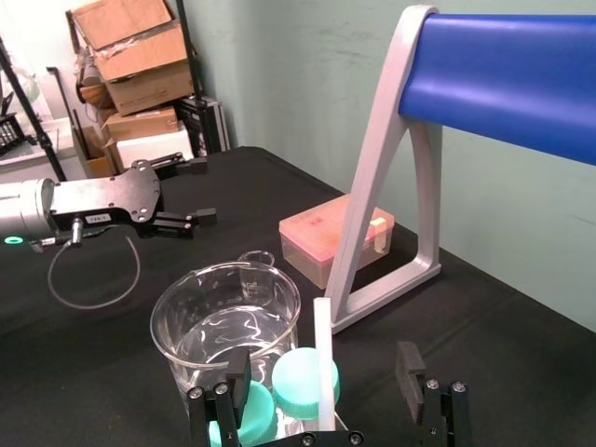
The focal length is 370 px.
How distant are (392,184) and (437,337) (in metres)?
0.60

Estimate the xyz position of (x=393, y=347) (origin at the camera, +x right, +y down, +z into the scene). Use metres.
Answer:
(0.086, 0.112, 0.345)

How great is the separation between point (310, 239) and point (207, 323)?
16.5 cm

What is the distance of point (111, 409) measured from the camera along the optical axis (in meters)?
0.31

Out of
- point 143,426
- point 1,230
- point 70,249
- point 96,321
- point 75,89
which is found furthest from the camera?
point 75,89

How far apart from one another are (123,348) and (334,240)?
0.791ft

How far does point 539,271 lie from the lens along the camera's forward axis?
65.6 cm

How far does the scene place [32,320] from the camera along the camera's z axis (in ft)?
1.30

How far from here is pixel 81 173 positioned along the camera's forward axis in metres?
1.12

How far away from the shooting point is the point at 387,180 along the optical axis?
35.89 inches

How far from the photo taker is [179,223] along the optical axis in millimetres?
344

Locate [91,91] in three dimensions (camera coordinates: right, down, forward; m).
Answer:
(-1.039, -0.682, 1.798)

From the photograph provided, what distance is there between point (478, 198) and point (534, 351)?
433 millimetres

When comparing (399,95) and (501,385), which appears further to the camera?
(501,385)

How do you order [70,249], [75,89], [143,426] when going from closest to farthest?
[143,426], [70,249], [75,89]

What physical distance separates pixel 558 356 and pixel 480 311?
0.241 ft

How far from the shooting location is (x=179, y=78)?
1614mm

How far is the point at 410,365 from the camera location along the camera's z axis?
0.16 m

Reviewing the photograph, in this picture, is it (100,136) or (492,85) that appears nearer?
(492,85)

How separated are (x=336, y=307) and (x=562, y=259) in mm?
491

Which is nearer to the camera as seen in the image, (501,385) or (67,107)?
(501,385)

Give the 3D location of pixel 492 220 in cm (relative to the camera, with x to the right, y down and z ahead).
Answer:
(36.6, -1.8, 70.1)

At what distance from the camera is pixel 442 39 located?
0.24m
